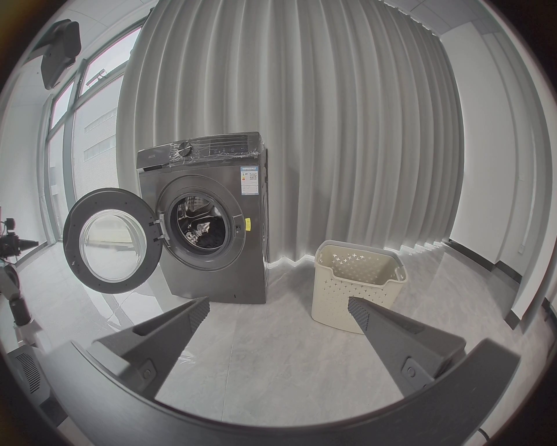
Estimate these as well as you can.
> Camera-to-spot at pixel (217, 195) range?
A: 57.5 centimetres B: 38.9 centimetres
A
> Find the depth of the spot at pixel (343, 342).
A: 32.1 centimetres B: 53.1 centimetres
B
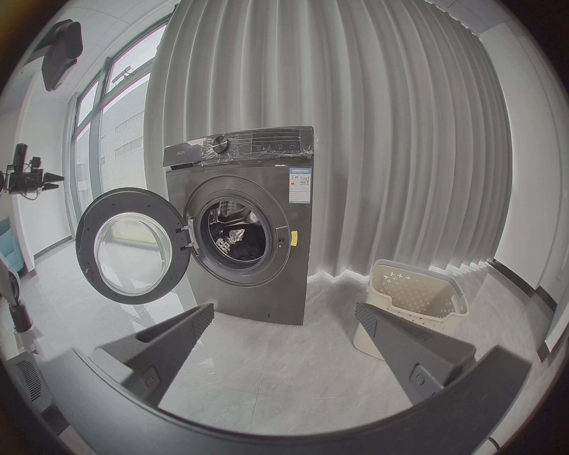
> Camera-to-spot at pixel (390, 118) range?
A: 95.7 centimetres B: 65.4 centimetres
B
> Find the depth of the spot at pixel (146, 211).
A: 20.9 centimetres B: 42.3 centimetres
B
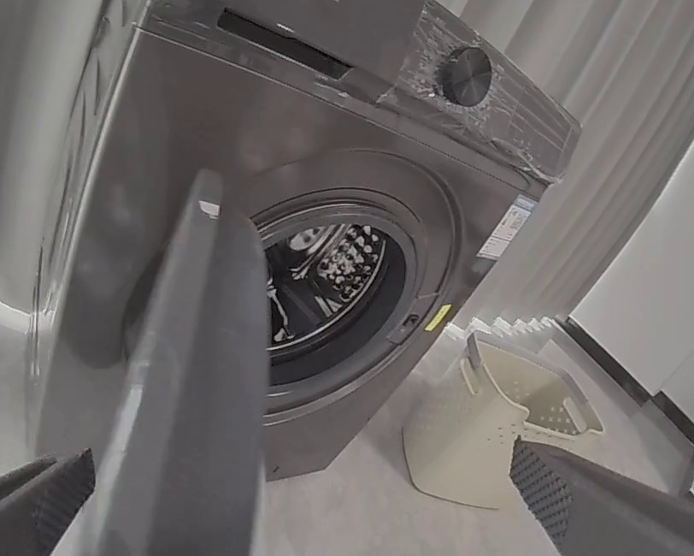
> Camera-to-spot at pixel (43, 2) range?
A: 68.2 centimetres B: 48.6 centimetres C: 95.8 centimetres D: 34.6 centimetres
B
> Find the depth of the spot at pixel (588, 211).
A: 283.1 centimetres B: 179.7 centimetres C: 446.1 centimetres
B
